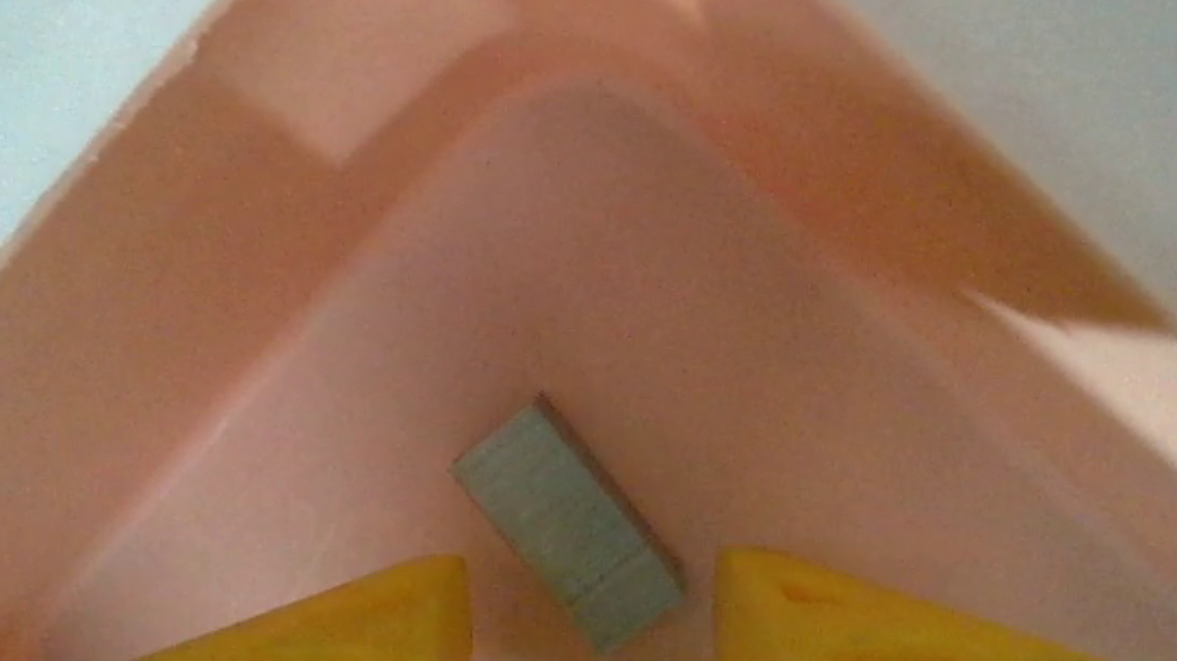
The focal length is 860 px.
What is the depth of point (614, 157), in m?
0.10
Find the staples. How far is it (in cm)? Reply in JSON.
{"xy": [568, 527], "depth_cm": 9.6}
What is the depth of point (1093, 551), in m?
0.09
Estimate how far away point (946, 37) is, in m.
0.09
